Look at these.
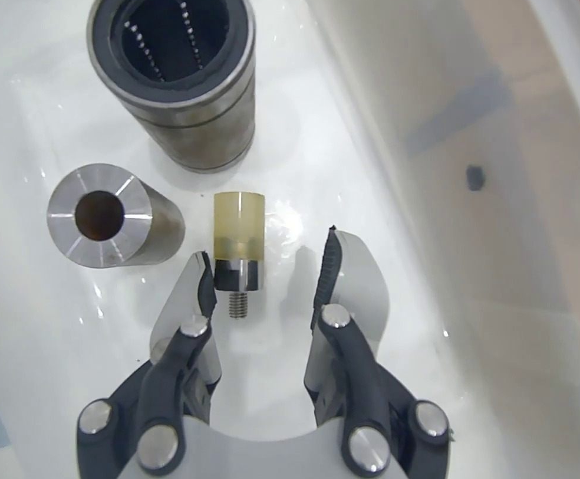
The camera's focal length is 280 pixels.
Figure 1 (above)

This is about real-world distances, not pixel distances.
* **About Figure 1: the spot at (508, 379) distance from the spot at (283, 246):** 0.13 meters
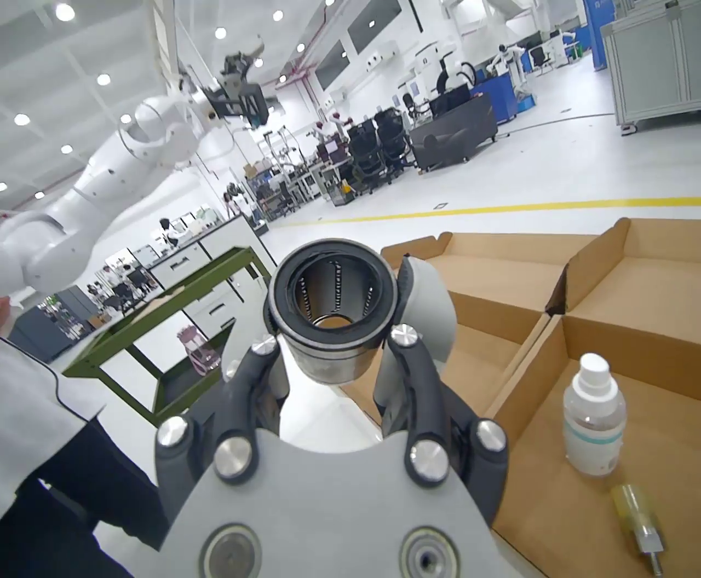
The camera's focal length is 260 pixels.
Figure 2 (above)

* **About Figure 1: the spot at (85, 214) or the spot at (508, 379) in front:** the spot at (85, 214)
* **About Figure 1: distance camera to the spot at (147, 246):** 0.10 meters
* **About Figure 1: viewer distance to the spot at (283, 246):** 0.15 meters
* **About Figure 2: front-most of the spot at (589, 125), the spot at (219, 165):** the spot at (589, 125)
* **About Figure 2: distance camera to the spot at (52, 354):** 4.57 meters
